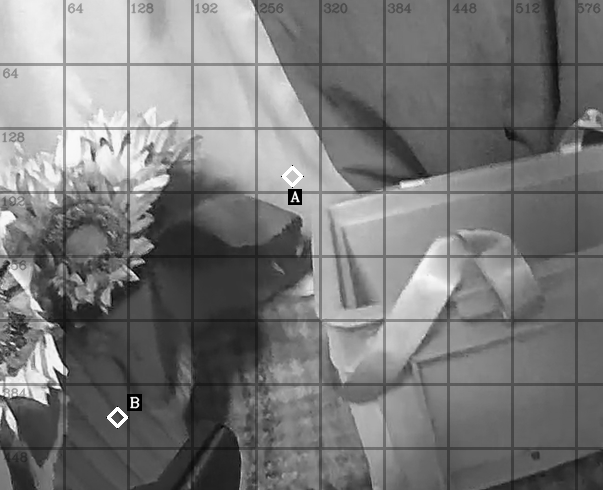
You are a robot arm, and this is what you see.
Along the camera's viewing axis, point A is 48.3 centimetres out.
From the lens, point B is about 32.8 centimetres away.
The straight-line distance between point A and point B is 24.8 centimetres.
